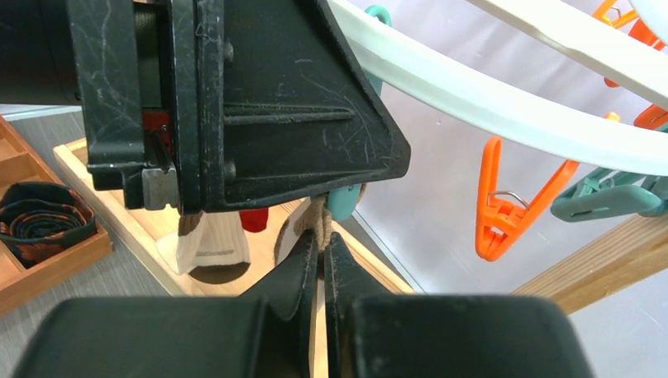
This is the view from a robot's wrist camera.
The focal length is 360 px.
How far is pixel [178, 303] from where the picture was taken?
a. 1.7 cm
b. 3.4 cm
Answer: b. 3.4 cm
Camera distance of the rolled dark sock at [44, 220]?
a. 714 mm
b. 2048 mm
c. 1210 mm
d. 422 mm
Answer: d. 422 mm
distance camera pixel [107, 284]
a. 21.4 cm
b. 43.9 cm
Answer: b. 43.9 cm
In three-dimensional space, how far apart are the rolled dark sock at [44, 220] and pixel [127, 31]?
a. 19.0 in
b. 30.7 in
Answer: a. 19.0 in
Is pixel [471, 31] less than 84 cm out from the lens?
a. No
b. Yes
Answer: b. Yes
